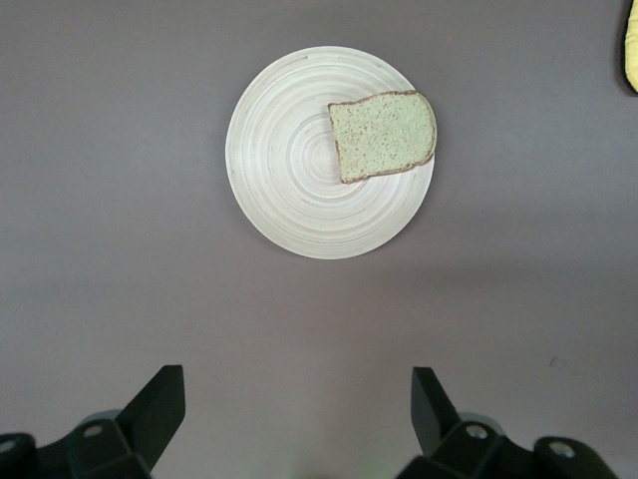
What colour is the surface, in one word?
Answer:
Grey
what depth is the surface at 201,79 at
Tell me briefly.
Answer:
59cm or so.
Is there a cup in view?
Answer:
No, there is no cup in view.
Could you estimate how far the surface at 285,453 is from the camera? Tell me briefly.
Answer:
Roughly 69cm.
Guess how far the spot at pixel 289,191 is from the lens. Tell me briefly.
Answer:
The depth is 60cm.
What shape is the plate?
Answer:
The plate is round.
